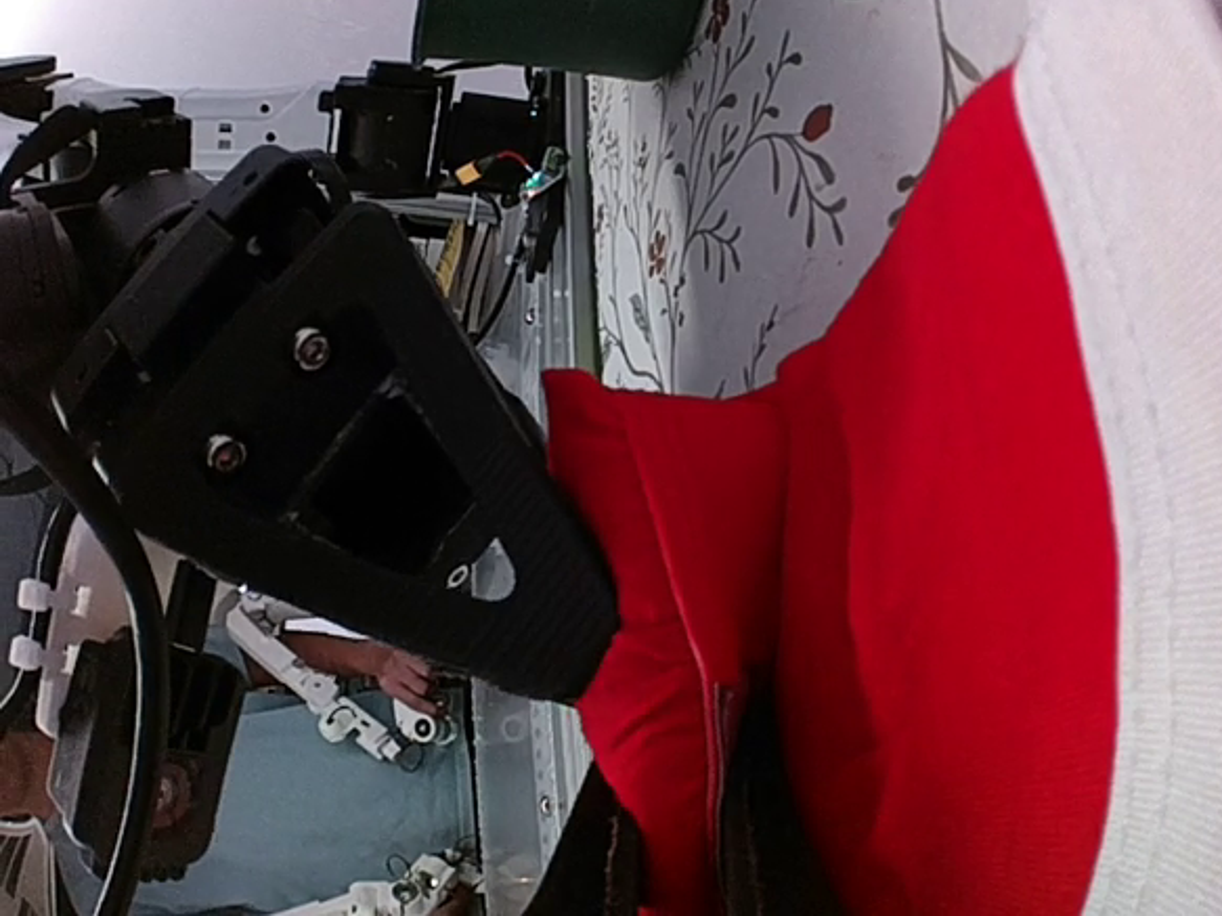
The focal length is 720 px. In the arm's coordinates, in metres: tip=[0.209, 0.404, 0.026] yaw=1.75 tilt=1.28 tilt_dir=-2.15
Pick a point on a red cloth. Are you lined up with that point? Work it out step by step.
Red cloth: at (883, 529)
Where the gripper would land, going straight down: (786, 760)
Offset right in the picture: about 0.024 m
Offset up in the picture: about 0.033 m
Picture right, in the arm's axes = (cos(yaw), sin(yaw)) = (cos(1.75), sin(1.75)) = (-0.178, 0.984)
Picture up, in the arm's axes = (-sin(yaw), cos(yaw)) = (-0.984, -0.178)
Move = offset right * picture right + offset up * picture up = 0.024 * (-0.178, 0.984) + 0.033 * (-0.984, -0.178) = (-0.037, 0.018) m
Goal = tip + move = (0.209, 0.404) + (-0.037, 0.018) = (0.172, 0.422) m
Distance to move = sqrt((-0.037)^2 + 0.018^2) = 0.041 m
Lined up (within 0.02 m)? 0.041 >= 0.02, so no
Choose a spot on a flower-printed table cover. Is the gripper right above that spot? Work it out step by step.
Flower-printed table cover: at (757, 172)
Where the gripper would land, going straight down: (786, 760)
Offset right in the picture: about -0.022 m
Offset up in the picture: about 0.119 m
Picture right, in the arm's axes = (cos(yaw), sin(yaw)) = (cos(1.75), sin(1.75)) = (-0.178, 0.984)
Picture up, in the arm's axes = (-sin(yaw), cos(yaw)) = (-0.984, -0.178)
Move = offset right * picture right + offset up * picture up = -0.022 * (-0.178, 0.984) + 0.119 * (-0.984, -0.178) = (-0.113, -0.043) m
Goal = tip + move = (0.209, 0.404) + (-0.113, -0.043) = (0.096, 0.361) m
Distance to move = sqrt((-0.113)^2 + (-0.043)^2) = 0.121 m
Lined up (within 0.02 m)? 0.121 >= 0.02, so no
